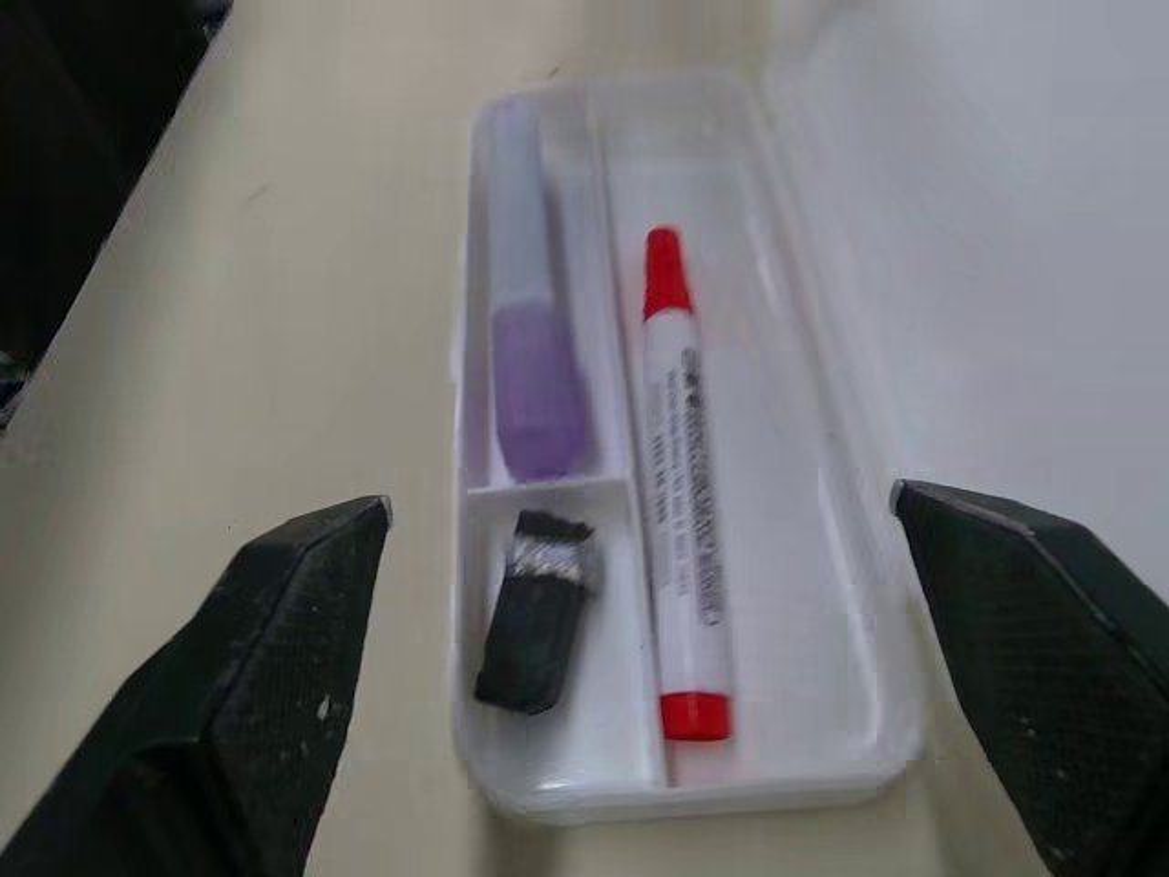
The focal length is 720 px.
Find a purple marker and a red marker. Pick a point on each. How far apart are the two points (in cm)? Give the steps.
Purple marker: at (541, 406), depth ≈ 16.4 cm
Red marker: at (684, 528), depth ≈ 15.3 cm
Gap across the image ≈ 4.1 cm
Depth gap = 16.4 − 15.3 = 1.1 cm
Distance = √(gap across the image² + depth gap²) = √(4.1² + 1.1²) = 4.2 cm
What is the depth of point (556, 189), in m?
0.226
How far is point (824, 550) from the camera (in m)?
0.166
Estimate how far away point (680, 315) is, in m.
0.180
